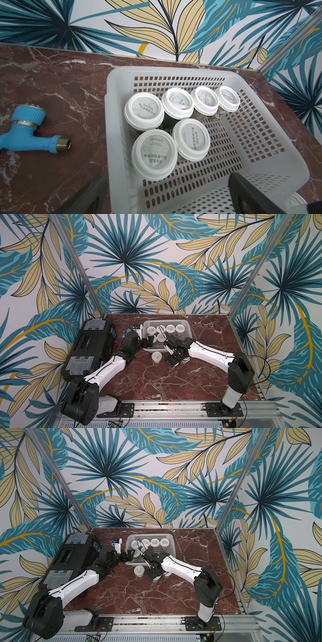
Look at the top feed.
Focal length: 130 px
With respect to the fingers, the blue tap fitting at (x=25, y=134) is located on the left.
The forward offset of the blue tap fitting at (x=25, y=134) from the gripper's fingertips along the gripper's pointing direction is 10.0 cm.
